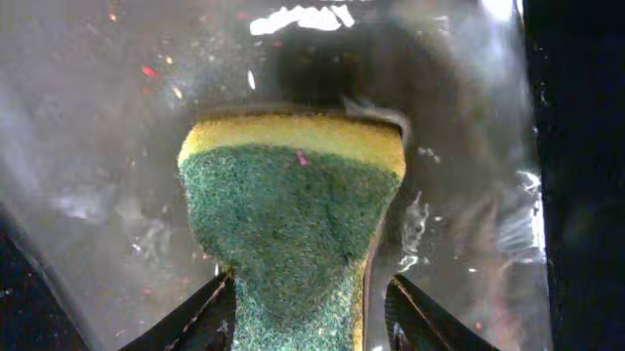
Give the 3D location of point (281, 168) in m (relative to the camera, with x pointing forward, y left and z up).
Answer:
(0.085, 0.007, 0.002)

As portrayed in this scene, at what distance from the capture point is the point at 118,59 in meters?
0.089

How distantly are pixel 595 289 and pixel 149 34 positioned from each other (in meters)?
0.144

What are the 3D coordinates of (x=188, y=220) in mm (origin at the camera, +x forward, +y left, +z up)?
(96, 37, -14)

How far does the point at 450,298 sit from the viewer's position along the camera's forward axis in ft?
0.363

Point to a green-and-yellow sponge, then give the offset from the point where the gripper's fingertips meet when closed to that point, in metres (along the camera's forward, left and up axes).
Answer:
[293,224], offset (-0.006, 0.004, 0.021)

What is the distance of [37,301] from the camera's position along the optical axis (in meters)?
0.113

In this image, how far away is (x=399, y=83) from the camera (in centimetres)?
8.8

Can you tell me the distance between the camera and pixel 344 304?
3.80 inches

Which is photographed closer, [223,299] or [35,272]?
[223,299]

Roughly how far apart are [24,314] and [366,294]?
11.9 centimetres

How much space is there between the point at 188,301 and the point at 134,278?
54 millimetres

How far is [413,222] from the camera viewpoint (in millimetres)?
102

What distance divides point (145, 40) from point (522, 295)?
14.5 cm

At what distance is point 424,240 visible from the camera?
0.104 m

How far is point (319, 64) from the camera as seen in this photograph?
0.286 ft

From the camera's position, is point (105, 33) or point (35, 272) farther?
point (35, 272)
